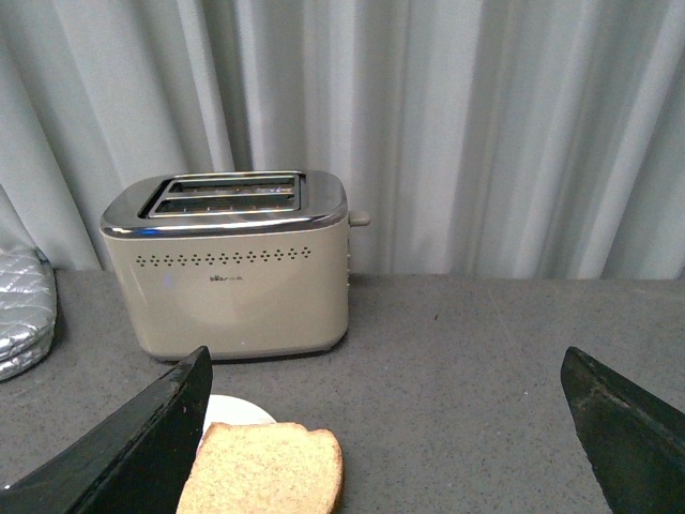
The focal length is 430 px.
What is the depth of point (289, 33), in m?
0.54
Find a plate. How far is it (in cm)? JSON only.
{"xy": [227, 409], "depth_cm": 42.8}
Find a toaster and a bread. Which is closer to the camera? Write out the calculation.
Toaster: at (231, 261), depth ≈ 42.2 cm
Bread: at (282, 468), depth ≈ 35.3 cm
Compare the depths: 35.3 < 42.2
Closer: bread
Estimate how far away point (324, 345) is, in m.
0.50
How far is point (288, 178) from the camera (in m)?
0.51
